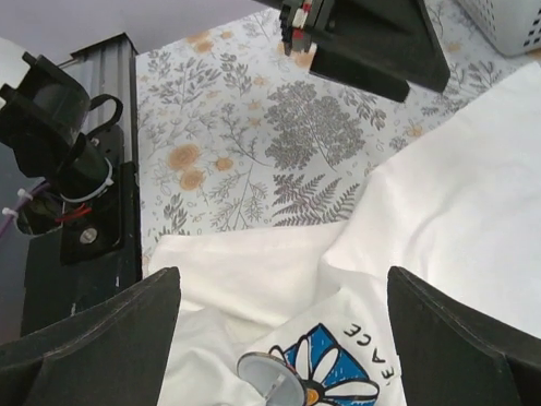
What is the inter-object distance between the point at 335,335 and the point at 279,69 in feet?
1.286

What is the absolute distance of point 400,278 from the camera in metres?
0.131

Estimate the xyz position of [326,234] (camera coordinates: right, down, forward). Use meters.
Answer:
(0.051, 0.028, 0.384)

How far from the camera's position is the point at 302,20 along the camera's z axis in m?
0.241

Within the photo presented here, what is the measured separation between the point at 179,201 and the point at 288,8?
0.861ft

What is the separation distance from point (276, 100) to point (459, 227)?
26.6 cm

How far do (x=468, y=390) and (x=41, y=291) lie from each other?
0.447m

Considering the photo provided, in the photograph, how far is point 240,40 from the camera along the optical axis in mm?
620

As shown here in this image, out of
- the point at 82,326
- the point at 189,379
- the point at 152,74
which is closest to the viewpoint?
the point at 82,326

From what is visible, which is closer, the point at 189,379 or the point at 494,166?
the point at 189,379

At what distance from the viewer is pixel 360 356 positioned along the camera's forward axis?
0.244 metres

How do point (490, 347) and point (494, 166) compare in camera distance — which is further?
point (494, 166)

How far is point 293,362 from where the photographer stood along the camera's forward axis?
0.259 meters

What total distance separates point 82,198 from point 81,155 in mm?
51

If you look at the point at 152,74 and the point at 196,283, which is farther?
the point at 152,74

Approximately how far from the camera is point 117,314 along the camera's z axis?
9.8 centimetres

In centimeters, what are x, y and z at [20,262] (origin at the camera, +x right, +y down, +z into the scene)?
(-27.2, 6.5, 46.9)

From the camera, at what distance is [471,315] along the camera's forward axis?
9.5 centimetres

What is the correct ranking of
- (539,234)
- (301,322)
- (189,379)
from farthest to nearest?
(539,234)
(301,322)
(189,379)

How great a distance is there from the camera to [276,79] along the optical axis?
0.546 m

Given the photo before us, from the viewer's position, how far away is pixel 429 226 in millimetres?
361

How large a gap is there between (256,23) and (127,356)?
0.614m

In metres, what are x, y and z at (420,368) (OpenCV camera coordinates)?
(0.040, 0.044, 0.110)
